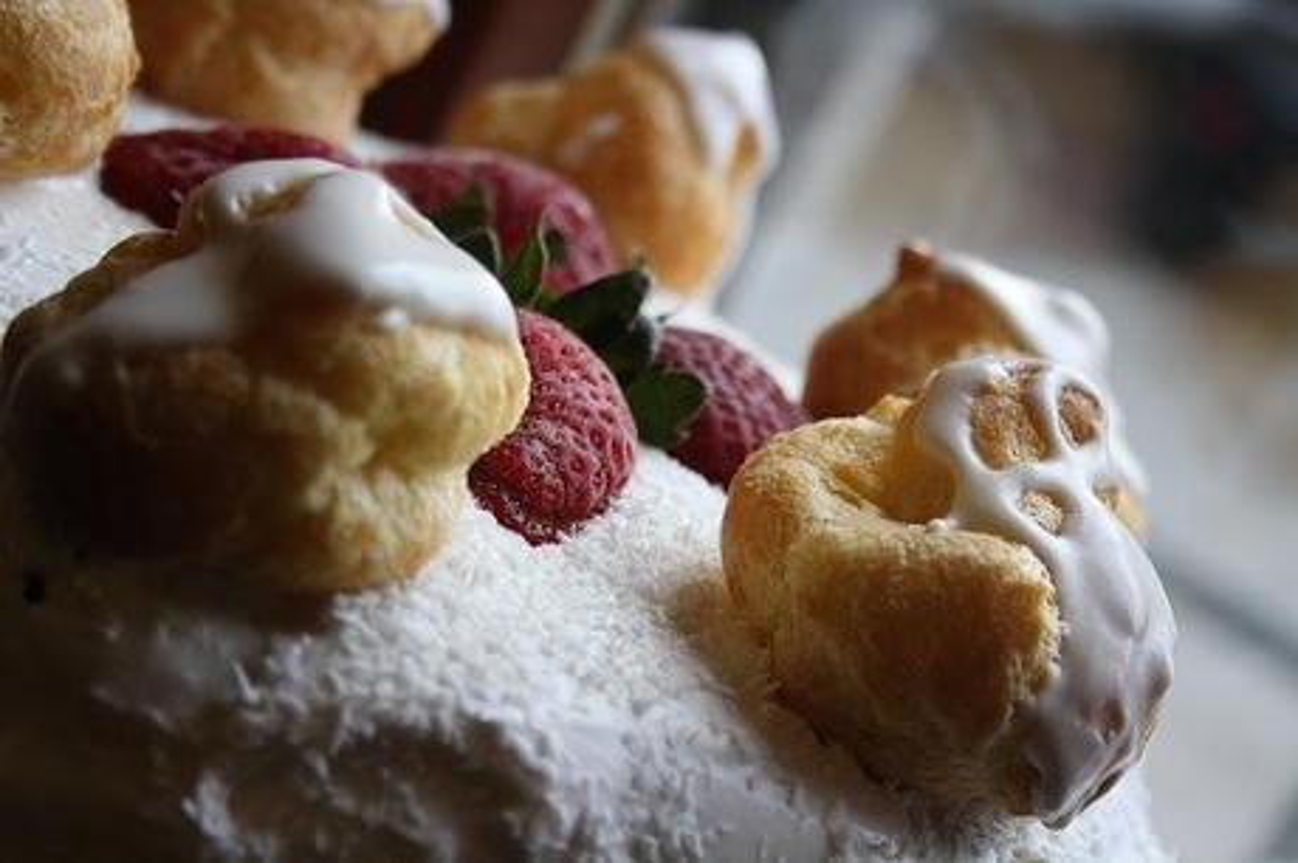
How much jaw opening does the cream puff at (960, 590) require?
About 0.048 metres across.

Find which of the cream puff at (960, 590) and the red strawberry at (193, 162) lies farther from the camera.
It would be the red strawberry.

